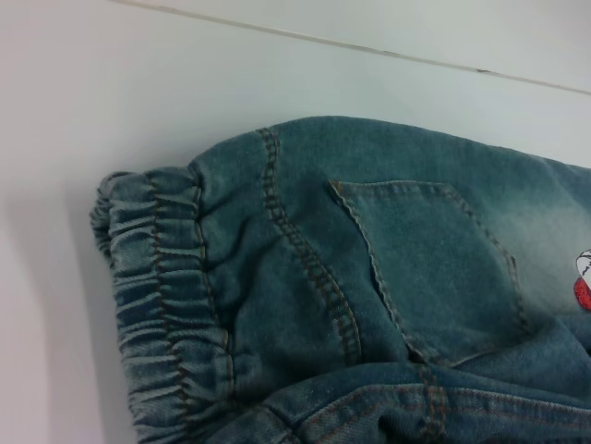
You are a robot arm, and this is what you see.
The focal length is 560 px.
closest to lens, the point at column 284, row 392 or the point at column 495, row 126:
The point at column 284, row 392
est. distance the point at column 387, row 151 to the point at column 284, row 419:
18.9 centimetres
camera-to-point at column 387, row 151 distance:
34.8 centimetres
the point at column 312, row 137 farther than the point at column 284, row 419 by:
9.5 centimetres
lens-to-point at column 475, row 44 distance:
50.5 centimetres
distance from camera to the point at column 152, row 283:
23.3 centimetres
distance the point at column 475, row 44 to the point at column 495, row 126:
9.9 centimetres
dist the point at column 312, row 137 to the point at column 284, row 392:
14.2 centimetres
